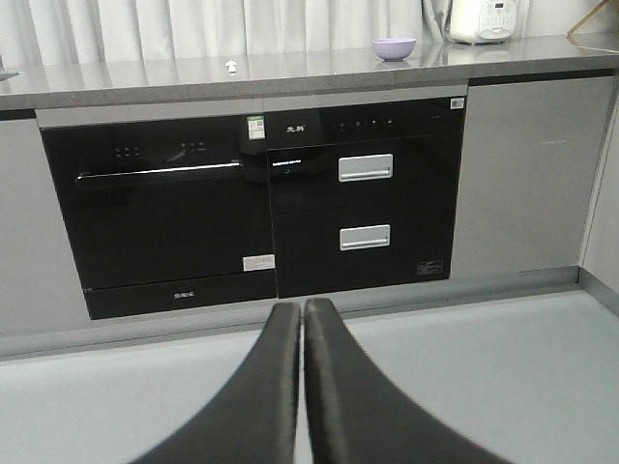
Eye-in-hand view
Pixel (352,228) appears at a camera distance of 1.5 metres.
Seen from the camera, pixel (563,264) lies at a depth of 1.7 metres.
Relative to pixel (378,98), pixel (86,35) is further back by 0.4 metres.
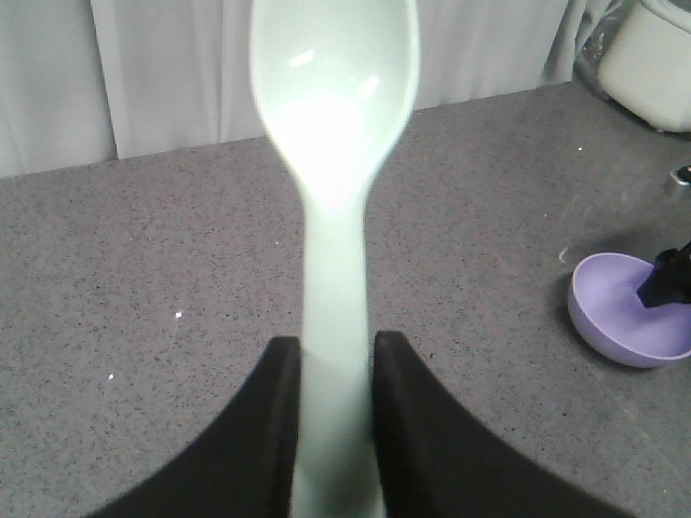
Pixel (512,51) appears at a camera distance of 0.9 metres.
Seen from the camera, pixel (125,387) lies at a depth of 0.5 metres.
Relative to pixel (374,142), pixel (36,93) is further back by 0.5 metres.
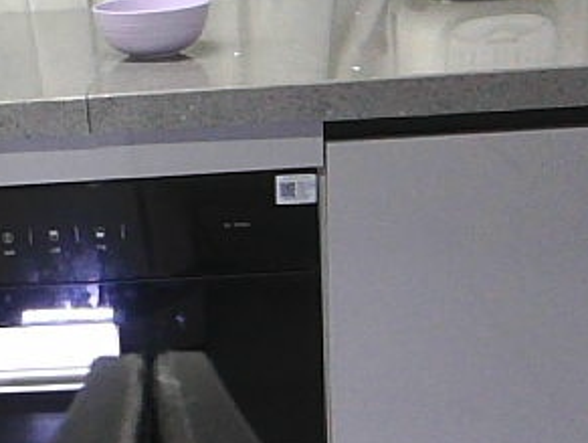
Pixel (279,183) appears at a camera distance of 1.0 metres.
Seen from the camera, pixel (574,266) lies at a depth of 1.1 metres.
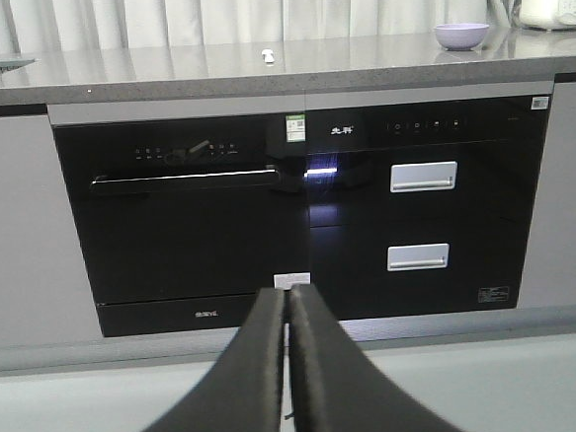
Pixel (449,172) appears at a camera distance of 1.2 metres.
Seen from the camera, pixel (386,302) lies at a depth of 1.4 metres.
